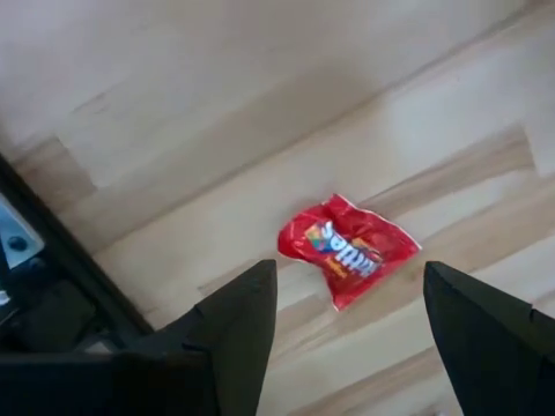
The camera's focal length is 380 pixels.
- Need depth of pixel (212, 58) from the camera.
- Approximately 211 mm
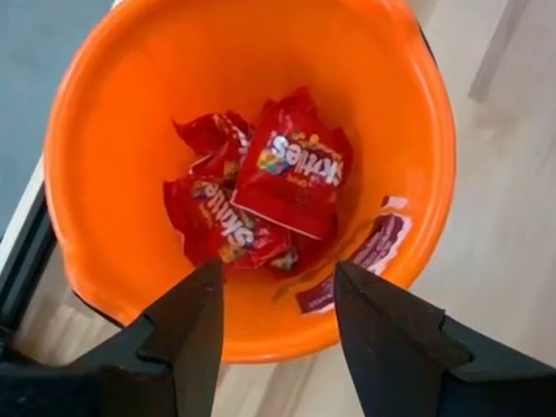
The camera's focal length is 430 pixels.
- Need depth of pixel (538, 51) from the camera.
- Approximately 301 mm
